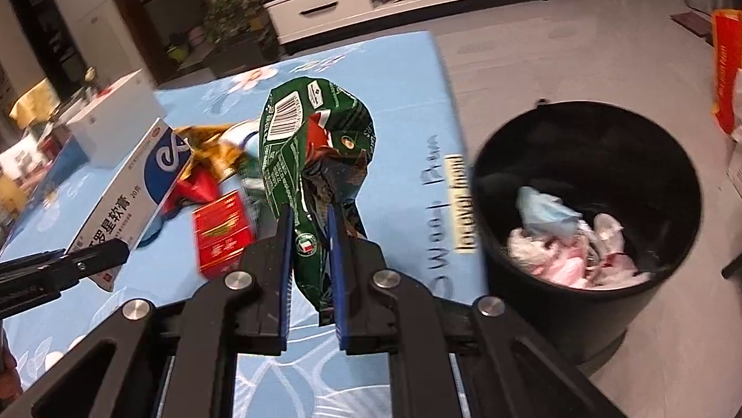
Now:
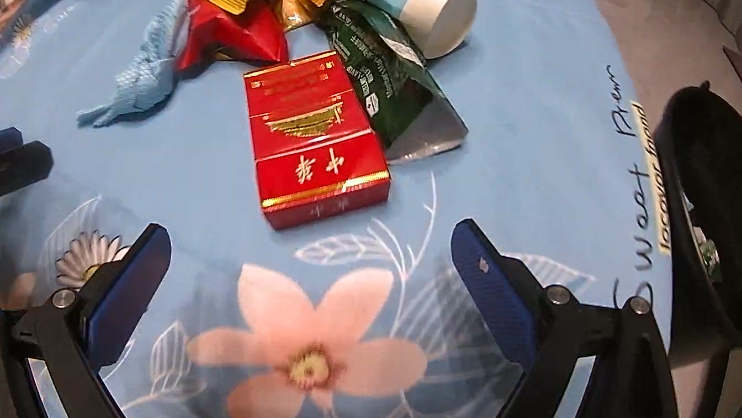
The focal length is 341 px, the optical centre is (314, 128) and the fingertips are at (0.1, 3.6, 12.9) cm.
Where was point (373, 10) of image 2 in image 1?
[252, 162]
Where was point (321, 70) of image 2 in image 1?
[229, 202]
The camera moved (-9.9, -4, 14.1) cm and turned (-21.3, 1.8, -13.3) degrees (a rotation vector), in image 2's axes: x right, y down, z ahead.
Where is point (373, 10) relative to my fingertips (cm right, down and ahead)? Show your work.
Same point in image 1: (252, 162)
Lens distortion: small
Corrected for the turn = (252, 162) rotated by (21.3, -1.8, 13.3) degrees = (247, 16)
Shift in x = 247 - 373 = -126 px
Pixels from centre = 247 - 314 = -67 px
Depth = (focal length * move right - pixels from centre * move ahead) / shift = (341 * (-9.9) - (-67) * 14.1) / (-126) = (-3375.9 - (-944.7)) / (-126) = -2431.2 / (-126) = 19.3 cm
Right of the camera ≈ 3.6 cm
Down from the camera ≈ -7.1 cm
From the fingertips = (right, down, depth) - fingertips = (3.6, -7.1, 19.3) - (0.1, 3.6, 12.9) = (3.5, -10.7, 6.4) cm
If I closed now, would that point be between the fingertips? no
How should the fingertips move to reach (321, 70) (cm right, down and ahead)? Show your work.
Same point in image 1: (229, 202)
Lens distortion: small
Corrected for the turn = (229, 202) rotated by (21.3, -1.8, 13.3) degrees = (217, 52)
Shift in x = 217 - 321 = -104 px
Pixels from centre = 217 - 314 = -97 px
Depth = (focal length * move right - pixels from centre * move ahead) / shift = (341 * (-9.9) - (-97) * 14.1) / (-104) = (-3375.9 - (-1367.7)) / (-104) = -2008.2 / (-104) = 19.3 cm
Right of the camera = (x - centre x) * depth / focal length = (321 - 314) * 19.3 / 341 = 0.4 cm
Down from the camera = (y - centre y) * depth / focal length = (70 - 128) * 19.3 / 341 = -3.3 cm
From the fingertips = (right, down, depth) - fingertips = (0.4, -3.3, 19.3) - (0.1, 3.6, 12.9) = (0.3, -6.9, 6.4) cm
If I closed now, would that point be between the fingertips? no
